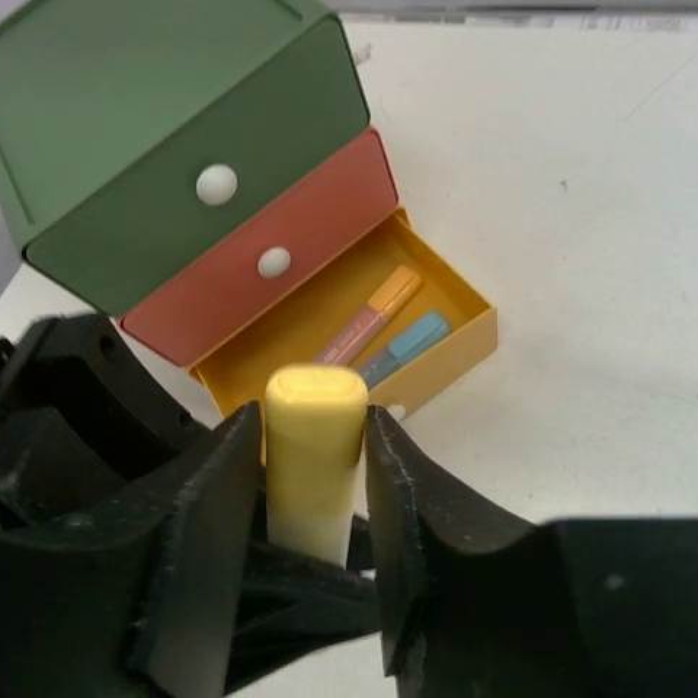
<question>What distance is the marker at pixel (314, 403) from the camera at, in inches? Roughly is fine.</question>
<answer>roughly 5 in</answer>
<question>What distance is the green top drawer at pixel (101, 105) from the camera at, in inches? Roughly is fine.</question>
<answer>roughly 12 in</answer>
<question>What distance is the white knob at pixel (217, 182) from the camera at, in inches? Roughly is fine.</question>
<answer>roughly 11 in</answer>
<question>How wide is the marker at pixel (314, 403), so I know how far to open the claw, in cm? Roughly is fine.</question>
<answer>roughly 2 cm</answer>
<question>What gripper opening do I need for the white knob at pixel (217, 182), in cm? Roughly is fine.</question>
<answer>roughly 2 cm</answer>
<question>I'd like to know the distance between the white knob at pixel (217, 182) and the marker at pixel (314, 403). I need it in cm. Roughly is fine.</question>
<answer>roughly 19 cm</answer>
